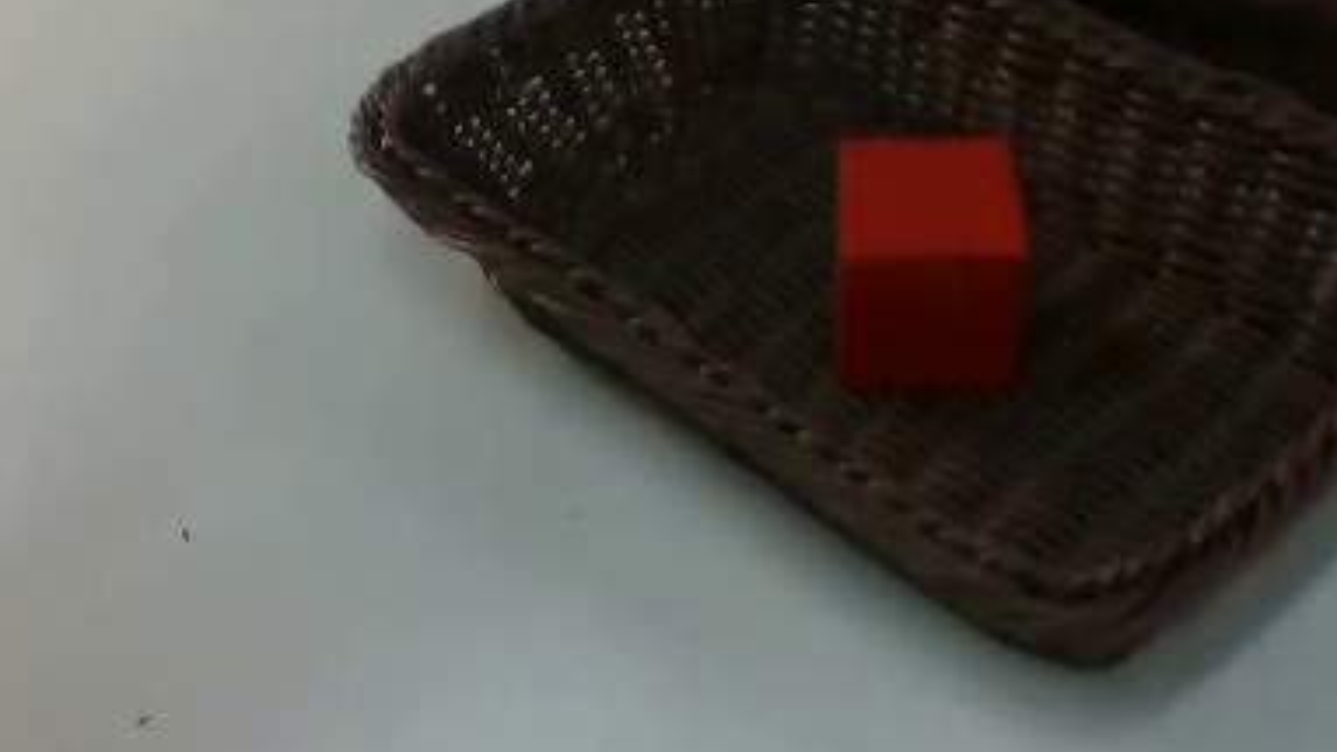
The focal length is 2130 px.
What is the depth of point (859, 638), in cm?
54.9
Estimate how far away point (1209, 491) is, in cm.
55.8
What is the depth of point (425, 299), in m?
0.653
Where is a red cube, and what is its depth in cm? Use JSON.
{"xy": [932, 260], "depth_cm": 55.8}
